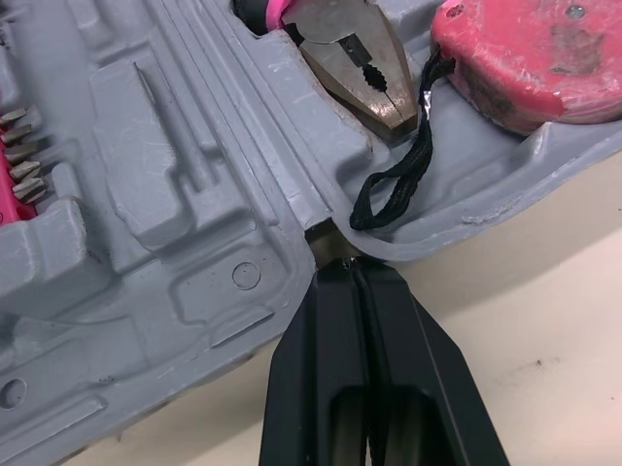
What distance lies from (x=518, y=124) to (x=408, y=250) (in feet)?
0.159

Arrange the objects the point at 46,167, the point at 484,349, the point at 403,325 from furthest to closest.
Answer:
the point at 46,167 → the point at 484,349 → the point at 403,325

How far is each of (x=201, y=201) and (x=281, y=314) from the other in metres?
0.040

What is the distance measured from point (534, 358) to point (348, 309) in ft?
0.175

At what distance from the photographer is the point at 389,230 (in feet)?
0.308

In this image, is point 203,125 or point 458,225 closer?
point 458,225

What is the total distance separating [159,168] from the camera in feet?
0.355

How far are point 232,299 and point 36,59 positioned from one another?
0.117m

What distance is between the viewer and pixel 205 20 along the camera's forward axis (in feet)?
0.407

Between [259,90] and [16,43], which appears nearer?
[259,90]

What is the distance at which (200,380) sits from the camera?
0.086 metres

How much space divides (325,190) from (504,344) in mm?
60

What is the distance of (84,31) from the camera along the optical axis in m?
0.136

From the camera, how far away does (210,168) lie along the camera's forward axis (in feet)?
0.356

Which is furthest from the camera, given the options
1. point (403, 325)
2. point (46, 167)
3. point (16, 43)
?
point (16, 43)

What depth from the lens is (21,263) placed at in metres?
0.103

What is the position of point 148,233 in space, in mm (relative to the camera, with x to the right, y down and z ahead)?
(-44, -1, 103)

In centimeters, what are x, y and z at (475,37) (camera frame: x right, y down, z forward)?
(4.4, -5.4, 10.3)

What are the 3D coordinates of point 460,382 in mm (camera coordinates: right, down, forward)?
(24, 24, 62)

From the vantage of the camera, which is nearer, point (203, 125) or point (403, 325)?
point (403, 325)

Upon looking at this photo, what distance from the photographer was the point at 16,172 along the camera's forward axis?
11.5 centimetres

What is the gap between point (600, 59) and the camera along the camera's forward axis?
0.092 metres

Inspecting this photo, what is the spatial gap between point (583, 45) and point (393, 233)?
6.7 cm
